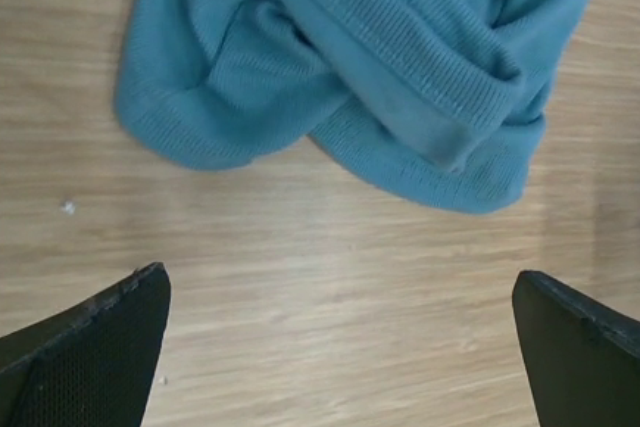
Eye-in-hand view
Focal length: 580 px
sideways offset the teal cloth near [392, 19] vs gripper
(in m) Format: JSON Count right as positive.
Answer: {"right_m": 0.015}
Range to the teal cloth near [392, 19], in m? Format: JSON
Answer: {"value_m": 0.190}
